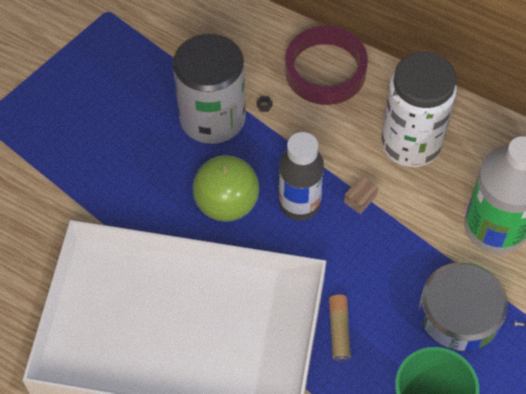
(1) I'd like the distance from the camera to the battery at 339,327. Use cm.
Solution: 113.6 centimeters.
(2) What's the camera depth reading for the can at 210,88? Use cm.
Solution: 116.9 centimeters.
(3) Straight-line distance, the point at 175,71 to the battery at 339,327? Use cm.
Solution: 31.2 centimeters.
